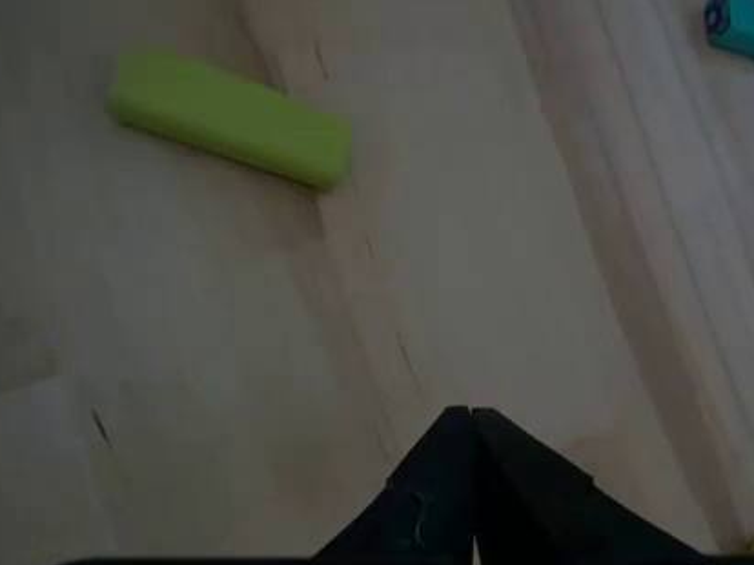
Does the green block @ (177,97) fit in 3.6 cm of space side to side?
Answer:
Yep.
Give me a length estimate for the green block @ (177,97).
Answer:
About 7.5 cm.
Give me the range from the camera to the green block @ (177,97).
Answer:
About 18.6 cm.
